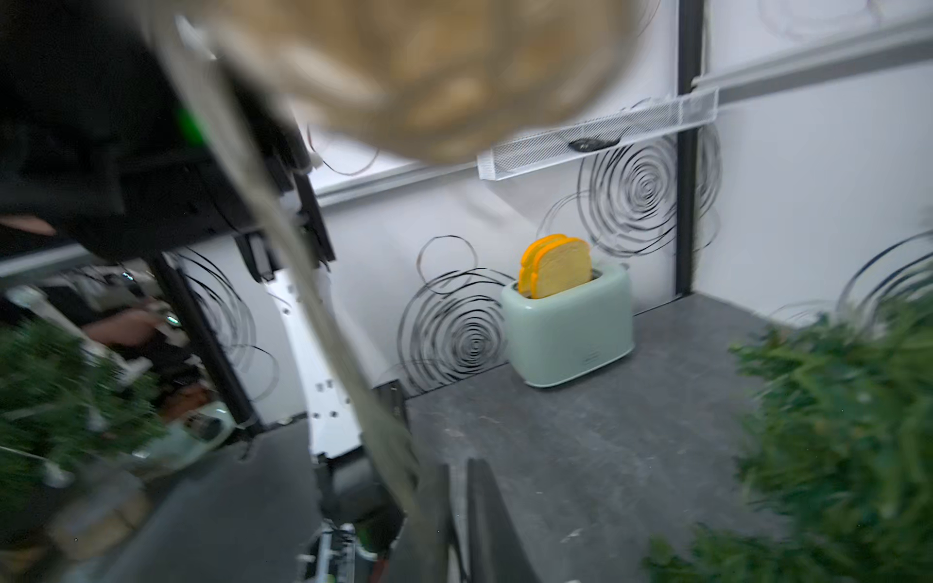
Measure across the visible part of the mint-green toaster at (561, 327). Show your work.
Physical size ~ 22.4 cm
Opposite edges: (506, 341), (631, 310)
Apparent size = sqrt((631 - 506)**2 + (341 - 310)**2) = 129 px
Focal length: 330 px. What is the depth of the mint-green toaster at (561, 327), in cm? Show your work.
Depth = focal length * physical size / apparent size = 330 * 22.4 / 129 = 57.3 cm
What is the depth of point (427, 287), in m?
0.671
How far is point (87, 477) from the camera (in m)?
0.492
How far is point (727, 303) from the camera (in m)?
0.696
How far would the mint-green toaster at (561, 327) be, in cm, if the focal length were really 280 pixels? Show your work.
Depth = focal length * physical size / apparent size = 280 * 22.4 / 129 = 48.6 cm
